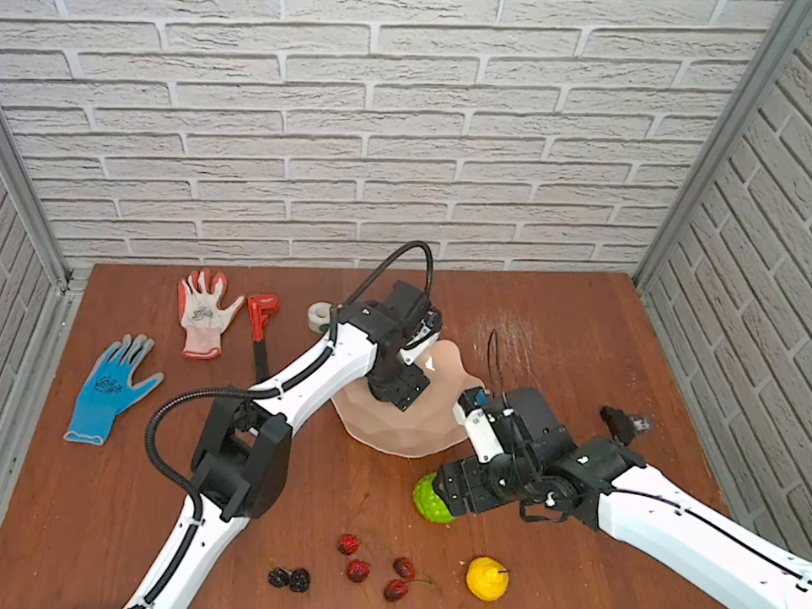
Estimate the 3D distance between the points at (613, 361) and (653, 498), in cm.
63.5
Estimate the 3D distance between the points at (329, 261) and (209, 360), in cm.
33.3
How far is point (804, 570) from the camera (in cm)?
46.1
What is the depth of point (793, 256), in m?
0.889
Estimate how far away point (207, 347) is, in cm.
111.0
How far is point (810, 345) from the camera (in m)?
0.851
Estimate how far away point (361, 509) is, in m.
0.931
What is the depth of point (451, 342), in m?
1.048
